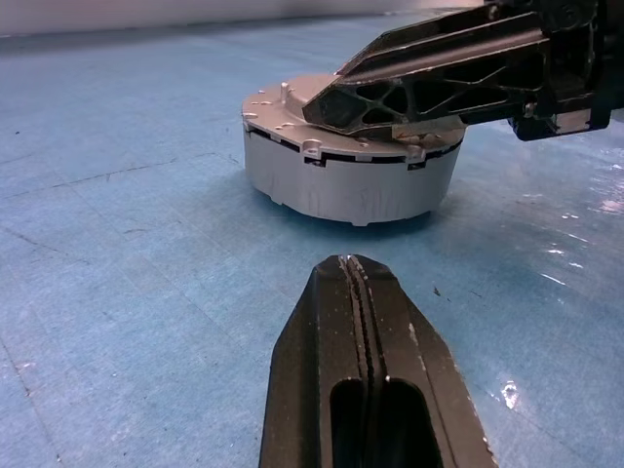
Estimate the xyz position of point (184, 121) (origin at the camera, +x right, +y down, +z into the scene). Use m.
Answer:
(-0.085, -0.077, 0.252)

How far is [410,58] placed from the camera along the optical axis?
0.401 feet

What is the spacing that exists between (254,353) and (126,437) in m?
0.037

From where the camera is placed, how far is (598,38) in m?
0.102

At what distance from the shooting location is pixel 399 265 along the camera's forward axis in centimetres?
14.7

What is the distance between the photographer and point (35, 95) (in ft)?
0.931

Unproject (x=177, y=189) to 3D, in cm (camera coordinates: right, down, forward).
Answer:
(-6.6, -2.3, 18.6)

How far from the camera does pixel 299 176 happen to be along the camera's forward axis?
0.145 meters

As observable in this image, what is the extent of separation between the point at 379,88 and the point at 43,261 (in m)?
0.133

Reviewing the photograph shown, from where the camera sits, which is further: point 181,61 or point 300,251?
point 181,61

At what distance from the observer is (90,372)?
0.104 meters

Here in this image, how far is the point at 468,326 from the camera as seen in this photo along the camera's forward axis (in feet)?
0.409

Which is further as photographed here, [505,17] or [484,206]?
[484,206]

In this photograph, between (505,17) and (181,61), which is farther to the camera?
(181,61)

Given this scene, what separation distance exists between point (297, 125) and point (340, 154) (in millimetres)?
25

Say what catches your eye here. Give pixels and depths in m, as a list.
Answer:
- motor housing (341,185): 0.141 m

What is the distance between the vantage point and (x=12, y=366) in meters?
0.104

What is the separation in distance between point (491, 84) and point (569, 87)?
2.3cm
